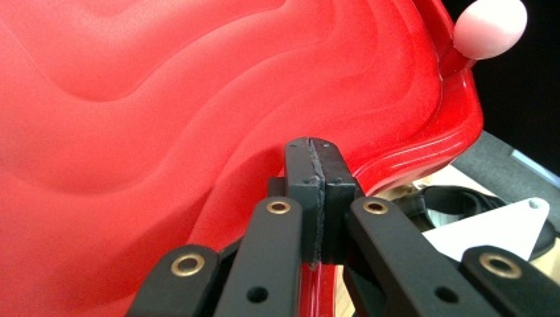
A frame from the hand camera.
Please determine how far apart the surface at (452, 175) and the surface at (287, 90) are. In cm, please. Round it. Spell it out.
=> Fifty-one centimetres
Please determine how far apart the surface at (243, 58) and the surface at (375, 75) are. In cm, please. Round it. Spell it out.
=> Seven centimetres
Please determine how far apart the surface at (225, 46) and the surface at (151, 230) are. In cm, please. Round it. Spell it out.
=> Eight centimetres
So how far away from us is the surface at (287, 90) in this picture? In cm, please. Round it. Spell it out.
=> Fourteen centimetres
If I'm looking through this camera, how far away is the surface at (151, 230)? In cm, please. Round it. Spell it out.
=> Eleven centimetres
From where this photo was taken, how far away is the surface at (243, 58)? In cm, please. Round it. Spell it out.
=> Thirteen centimetres
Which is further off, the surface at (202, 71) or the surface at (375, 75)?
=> The surface at (375, 75)
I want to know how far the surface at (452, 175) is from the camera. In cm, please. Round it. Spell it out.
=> Fifty-four centimetres
